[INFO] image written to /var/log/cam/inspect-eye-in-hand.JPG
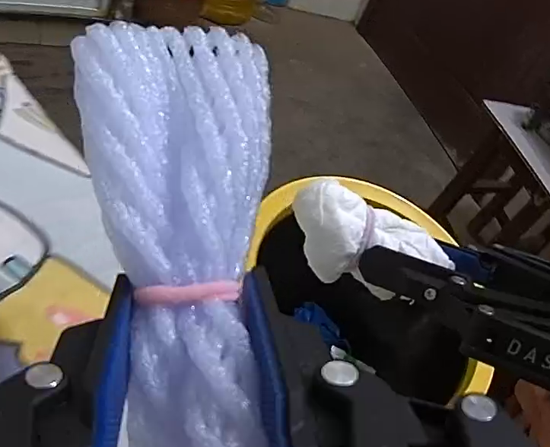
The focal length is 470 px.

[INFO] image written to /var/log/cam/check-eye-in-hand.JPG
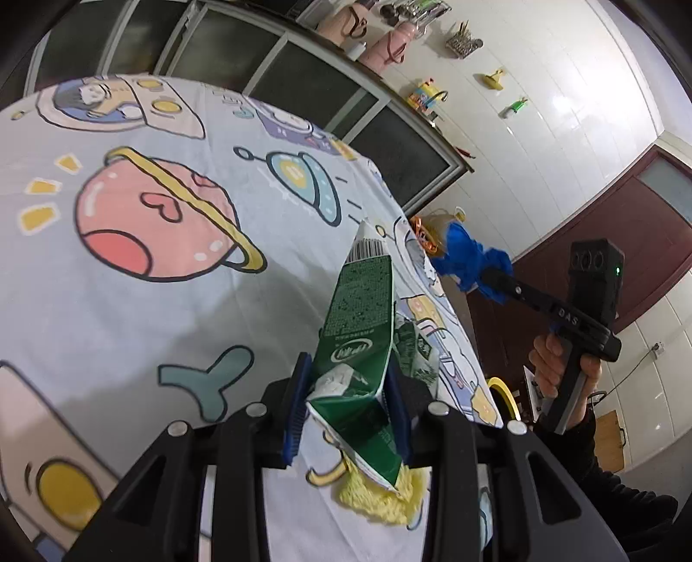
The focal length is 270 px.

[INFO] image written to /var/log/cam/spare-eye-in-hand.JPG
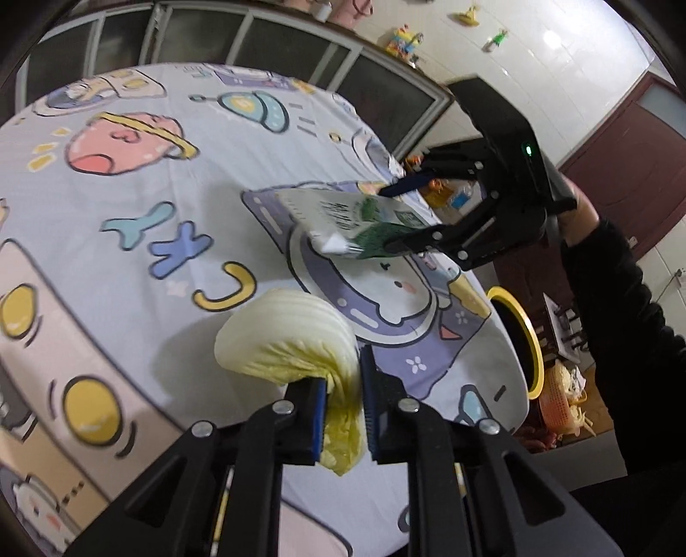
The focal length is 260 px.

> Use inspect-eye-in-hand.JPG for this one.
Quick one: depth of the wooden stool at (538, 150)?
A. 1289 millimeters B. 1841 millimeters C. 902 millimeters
C.
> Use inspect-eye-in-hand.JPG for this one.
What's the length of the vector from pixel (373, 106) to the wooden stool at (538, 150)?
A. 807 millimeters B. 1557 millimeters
A.
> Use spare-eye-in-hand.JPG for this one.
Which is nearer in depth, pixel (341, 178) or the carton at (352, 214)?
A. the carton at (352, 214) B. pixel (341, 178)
A.
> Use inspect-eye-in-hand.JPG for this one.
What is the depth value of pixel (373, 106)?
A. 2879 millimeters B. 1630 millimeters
B.
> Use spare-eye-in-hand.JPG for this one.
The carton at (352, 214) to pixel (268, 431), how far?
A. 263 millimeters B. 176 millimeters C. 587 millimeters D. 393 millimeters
B.
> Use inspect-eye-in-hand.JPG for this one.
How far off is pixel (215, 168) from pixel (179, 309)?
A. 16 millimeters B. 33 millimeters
B.
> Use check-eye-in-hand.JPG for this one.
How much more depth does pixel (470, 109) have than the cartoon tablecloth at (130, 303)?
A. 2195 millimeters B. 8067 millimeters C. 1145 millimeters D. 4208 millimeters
C.
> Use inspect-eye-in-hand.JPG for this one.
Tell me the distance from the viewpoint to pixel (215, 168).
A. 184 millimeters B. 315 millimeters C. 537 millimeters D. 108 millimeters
D.
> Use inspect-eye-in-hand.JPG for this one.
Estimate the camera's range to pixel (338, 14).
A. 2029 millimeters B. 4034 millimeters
A.
